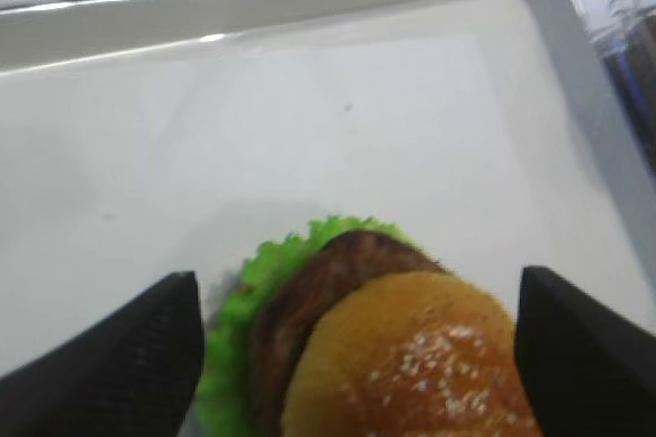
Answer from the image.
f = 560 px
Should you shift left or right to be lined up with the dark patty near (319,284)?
Left.
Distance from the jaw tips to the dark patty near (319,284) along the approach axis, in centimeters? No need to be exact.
5 cm.
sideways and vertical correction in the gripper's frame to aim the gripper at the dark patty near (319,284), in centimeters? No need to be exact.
1 cm left; 2 cm down.
